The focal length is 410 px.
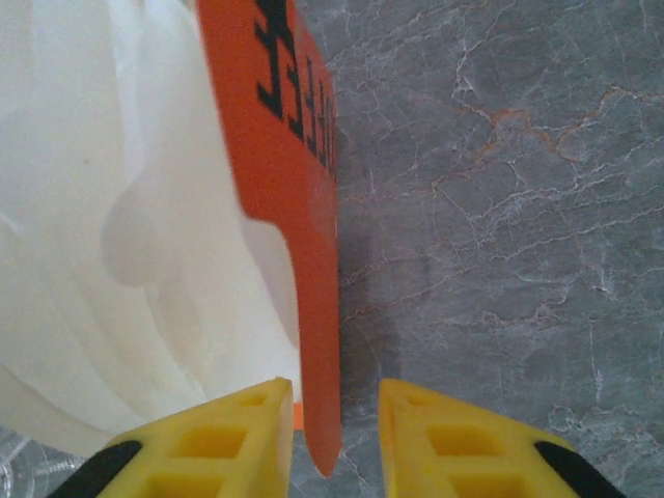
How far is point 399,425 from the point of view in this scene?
69 millimetres

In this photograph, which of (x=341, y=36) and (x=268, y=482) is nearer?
(x=268, y=482)

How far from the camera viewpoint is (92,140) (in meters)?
0.17

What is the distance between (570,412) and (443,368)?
0.184 ft

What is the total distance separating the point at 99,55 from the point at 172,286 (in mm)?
103

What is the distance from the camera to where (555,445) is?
0.06 metres

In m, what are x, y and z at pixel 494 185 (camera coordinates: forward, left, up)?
(0.169, -0.066, 0.025)

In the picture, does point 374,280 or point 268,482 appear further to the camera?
point 374,280

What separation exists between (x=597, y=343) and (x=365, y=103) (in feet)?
0.46

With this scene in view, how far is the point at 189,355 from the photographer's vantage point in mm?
161

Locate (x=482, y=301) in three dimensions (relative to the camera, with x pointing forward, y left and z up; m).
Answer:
(0.168, -0.061, -0.023)

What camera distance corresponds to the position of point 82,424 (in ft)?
0.53

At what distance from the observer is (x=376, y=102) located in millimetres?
170

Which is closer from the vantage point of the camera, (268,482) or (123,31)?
(268,482)

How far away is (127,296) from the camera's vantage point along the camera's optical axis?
16.4cm

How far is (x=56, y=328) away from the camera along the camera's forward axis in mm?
163

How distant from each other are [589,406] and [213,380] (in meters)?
0.15
